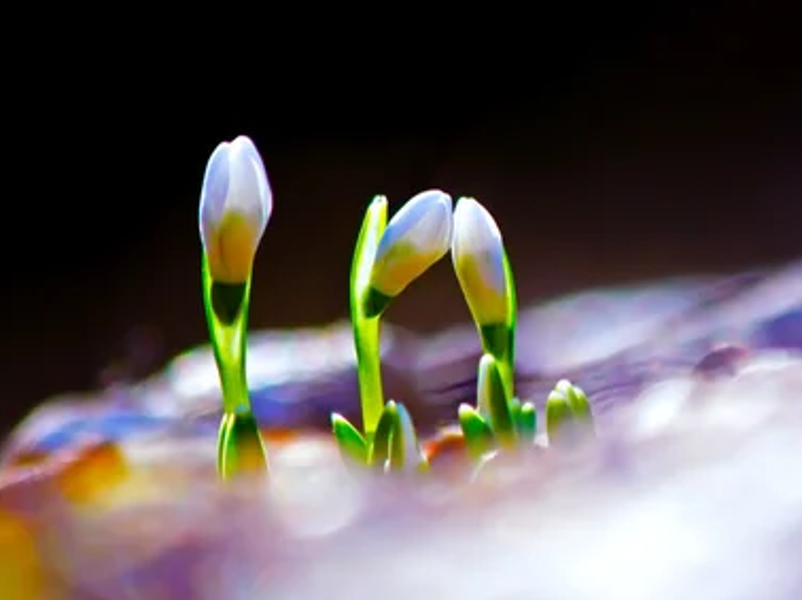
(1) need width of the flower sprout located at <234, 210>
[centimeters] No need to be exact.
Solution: 1 centimeter
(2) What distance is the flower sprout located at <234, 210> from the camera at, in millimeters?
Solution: 265 millimeters
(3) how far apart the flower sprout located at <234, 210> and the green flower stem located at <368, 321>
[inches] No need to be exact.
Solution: 1 inch
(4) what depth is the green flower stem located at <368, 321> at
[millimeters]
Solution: 277 millimeters
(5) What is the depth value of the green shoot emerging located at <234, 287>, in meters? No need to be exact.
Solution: 0.27 meters
